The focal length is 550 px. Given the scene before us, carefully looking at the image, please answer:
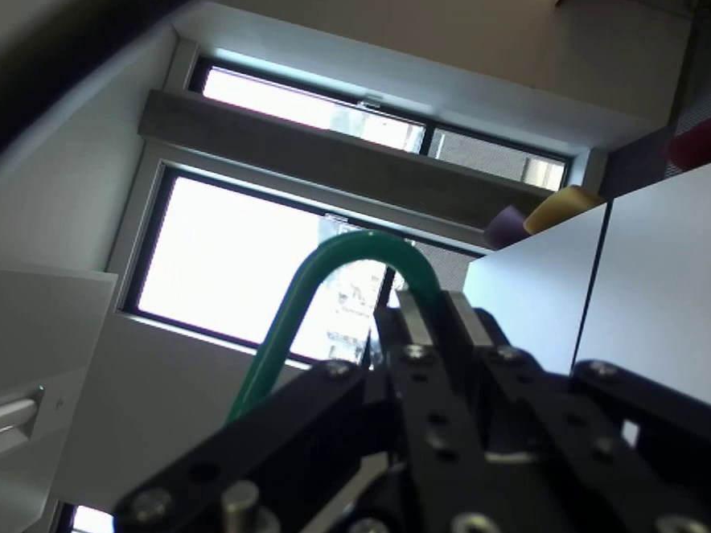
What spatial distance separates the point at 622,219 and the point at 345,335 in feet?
7.312

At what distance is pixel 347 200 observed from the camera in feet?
11.324

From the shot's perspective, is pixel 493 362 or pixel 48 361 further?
pixel 48 361

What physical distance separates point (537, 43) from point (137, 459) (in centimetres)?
328.6

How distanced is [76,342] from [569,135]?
2.965 meters

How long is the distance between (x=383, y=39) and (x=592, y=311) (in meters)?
1.976

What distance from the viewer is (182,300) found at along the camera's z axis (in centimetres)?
356.5

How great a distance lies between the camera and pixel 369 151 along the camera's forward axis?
3298 mm

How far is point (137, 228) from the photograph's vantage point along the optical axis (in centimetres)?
344.4

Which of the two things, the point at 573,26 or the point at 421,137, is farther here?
the point at 421,137

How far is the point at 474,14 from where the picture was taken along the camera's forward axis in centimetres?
298.7

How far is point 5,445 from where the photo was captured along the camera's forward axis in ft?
6.510

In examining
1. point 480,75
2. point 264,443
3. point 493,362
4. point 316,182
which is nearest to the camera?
point 264,443

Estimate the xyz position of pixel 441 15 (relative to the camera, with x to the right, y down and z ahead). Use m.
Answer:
(0.456, -1.350, 2.980)

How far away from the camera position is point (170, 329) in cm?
333.4

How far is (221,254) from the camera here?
3593 mm

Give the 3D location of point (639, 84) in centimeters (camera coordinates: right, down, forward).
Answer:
(150.1, -96.9, 301.0)
